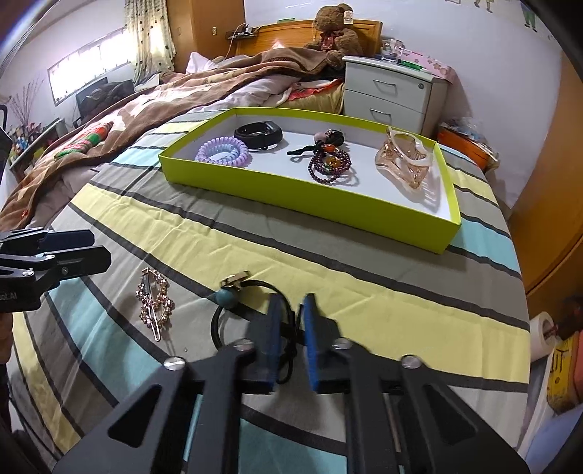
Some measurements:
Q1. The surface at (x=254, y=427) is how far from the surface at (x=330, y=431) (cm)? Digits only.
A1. 3.8

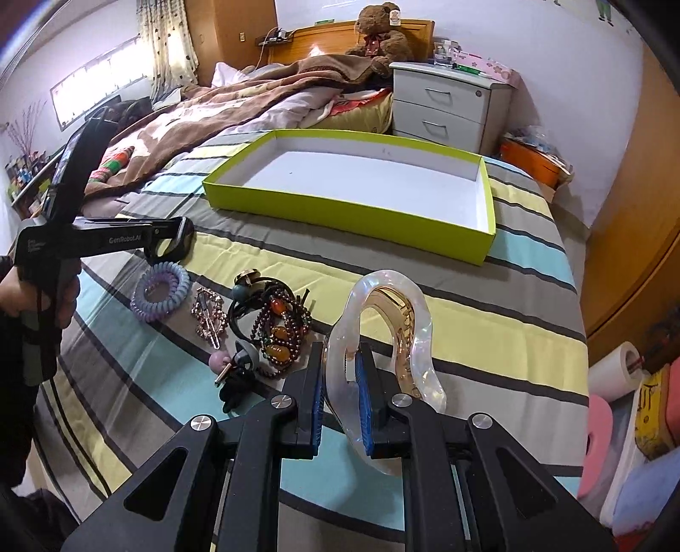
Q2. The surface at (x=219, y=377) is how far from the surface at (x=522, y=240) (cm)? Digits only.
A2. 27.0

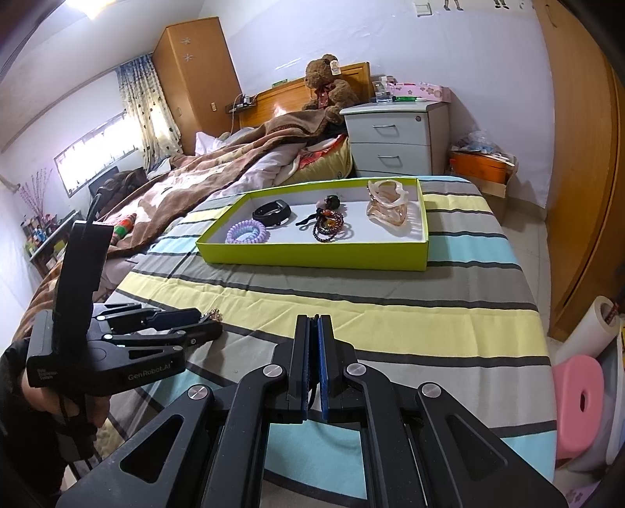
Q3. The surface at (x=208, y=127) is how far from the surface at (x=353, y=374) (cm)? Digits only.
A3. 241.7

